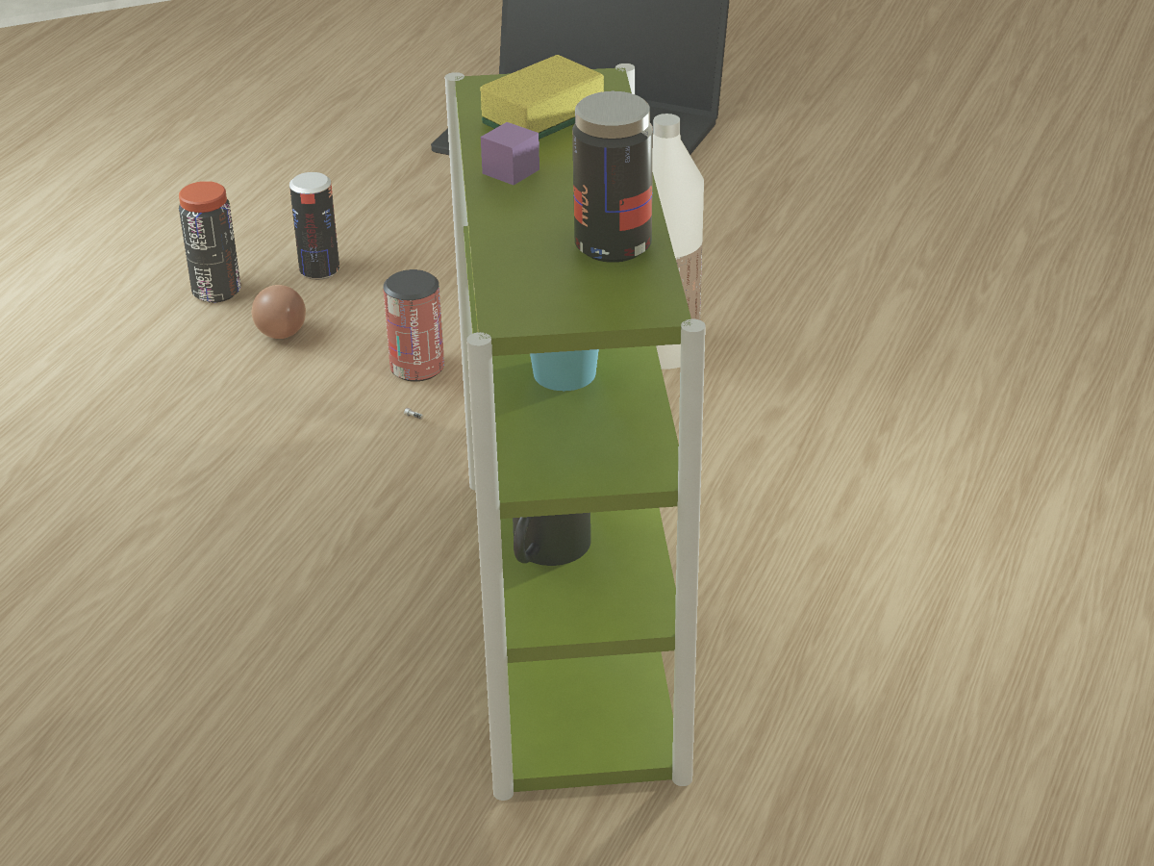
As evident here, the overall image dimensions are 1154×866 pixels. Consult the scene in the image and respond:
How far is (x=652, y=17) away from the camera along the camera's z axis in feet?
9.22

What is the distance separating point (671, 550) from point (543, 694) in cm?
27.0

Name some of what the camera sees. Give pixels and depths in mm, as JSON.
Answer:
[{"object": "ball", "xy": [278, 312], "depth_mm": 2336}]

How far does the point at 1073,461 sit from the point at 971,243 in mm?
488

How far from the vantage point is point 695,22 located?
278.8cm

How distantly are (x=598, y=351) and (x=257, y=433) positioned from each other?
625 mm

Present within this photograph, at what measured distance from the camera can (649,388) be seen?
1687 mm

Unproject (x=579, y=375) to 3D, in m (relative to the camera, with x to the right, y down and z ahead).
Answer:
(0.002, -0.050, 1.678)

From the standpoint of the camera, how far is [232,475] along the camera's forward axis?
2.15m

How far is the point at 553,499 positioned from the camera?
1559 millimetres

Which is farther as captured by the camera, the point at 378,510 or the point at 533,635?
the point at 378,510

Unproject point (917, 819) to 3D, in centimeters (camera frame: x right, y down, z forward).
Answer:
(30.7, 34.7, 171.8)

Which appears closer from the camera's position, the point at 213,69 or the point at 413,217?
the point at 413,217

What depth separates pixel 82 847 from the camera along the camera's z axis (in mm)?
1706

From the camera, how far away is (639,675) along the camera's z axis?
6.074ft

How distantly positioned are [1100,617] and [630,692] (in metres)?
0.49

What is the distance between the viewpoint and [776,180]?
269.6 cm

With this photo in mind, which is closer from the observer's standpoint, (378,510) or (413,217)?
(378,510)
